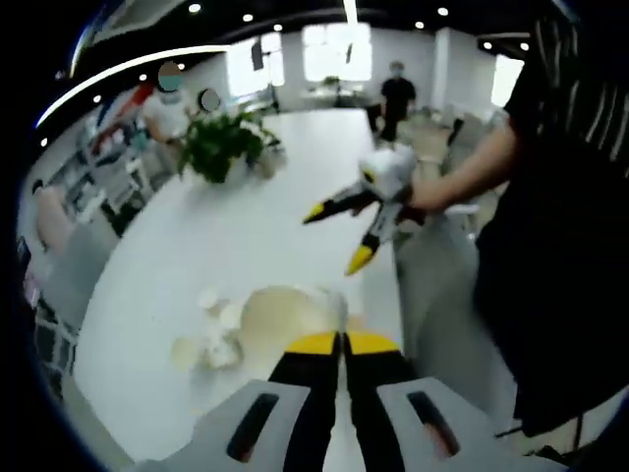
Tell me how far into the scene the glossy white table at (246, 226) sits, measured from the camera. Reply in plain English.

23.0 inches from the camera.

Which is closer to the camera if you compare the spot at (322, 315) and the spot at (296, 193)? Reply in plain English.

The spot at (322, 315) is the nearer one.

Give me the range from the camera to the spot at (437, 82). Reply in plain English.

Somewhere near 121.7 inches.

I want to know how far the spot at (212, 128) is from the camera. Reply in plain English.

22.3 inches.

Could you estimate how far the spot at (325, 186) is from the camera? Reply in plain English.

27.8 inches from the camera.

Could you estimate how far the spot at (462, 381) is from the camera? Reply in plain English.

I'd estimate 8.4 inches.

